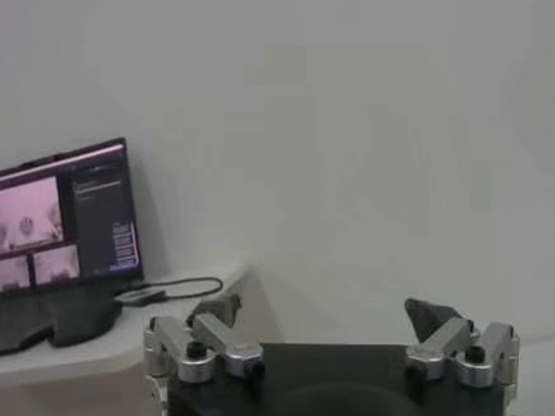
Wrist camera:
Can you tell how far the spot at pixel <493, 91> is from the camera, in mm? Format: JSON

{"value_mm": 611}

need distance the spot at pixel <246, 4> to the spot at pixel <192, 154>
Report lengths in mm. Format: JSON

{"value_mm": 271}

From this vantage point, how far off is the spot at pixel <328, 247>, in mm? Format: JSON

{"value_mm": 705}

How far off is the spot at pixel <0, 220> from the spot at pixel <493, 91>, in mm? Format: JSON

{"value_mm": 922}

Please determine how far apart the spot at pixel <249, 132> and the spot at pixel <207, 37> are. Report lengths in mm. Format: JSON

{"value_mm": 181}

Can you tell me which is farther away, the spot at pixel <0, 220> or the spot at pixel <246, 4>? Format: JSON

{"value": "spot at pixel <0, 220>"}

